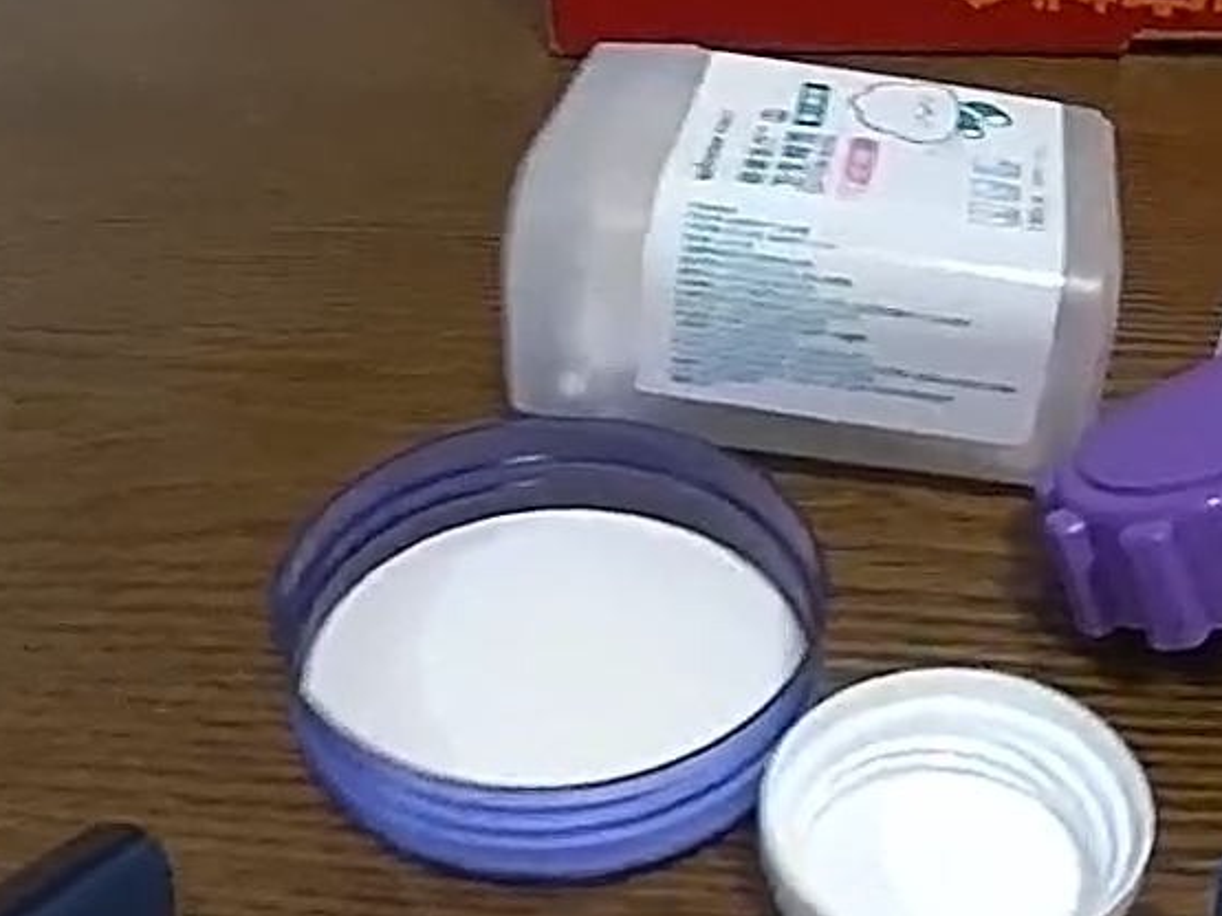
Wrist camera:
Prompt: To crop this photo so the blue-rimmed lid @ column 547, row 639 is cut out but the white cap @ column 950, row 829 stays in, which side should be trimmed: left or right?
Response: Left

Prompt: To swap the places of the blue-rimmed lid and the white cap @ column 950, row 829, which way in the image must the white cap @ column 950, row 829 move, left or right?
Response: Left

